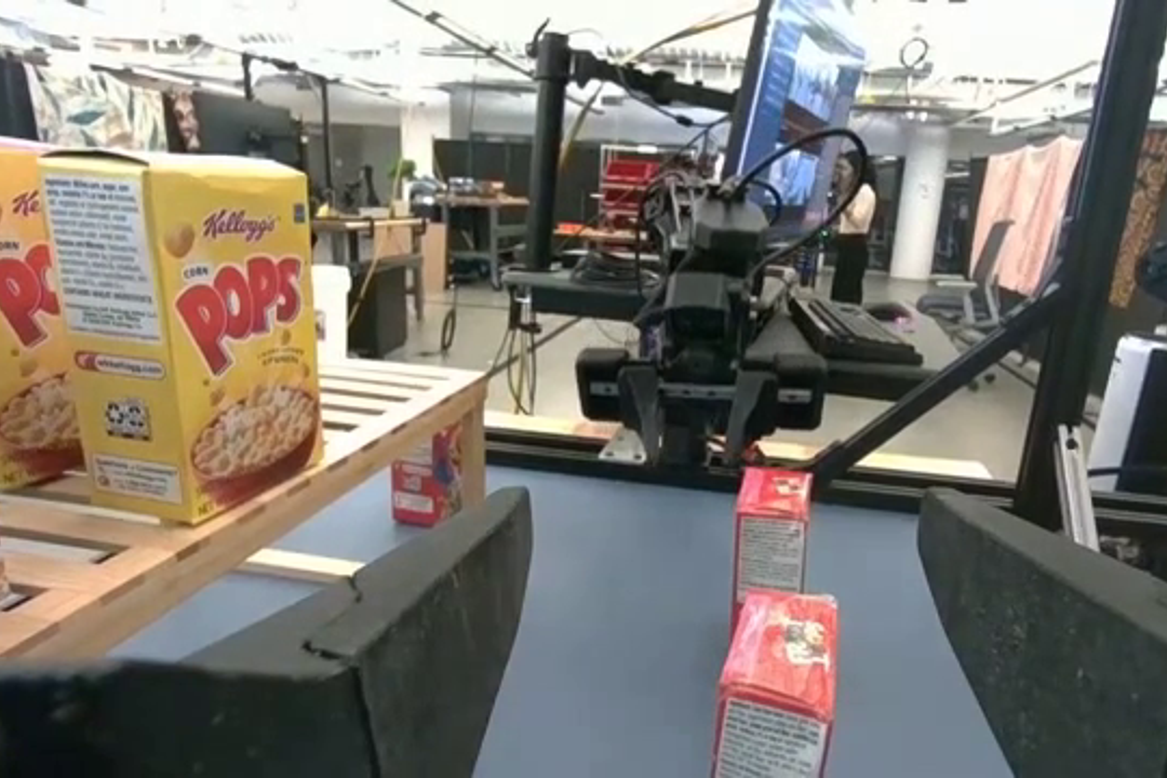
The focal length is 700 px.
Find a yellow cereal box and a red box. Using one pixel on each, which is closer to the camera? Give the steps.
Yellow cereal box: at (176, 225), depth ~ 22.2 cm
Red box: at (776, 692), depth ~ 25.4 cm
Depths: 22.2 < 25.4
Answer: yellow cereal box
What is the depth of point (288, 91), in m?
4.913
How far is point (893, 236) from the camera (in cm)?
484.8
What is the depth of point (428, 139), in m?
5.157
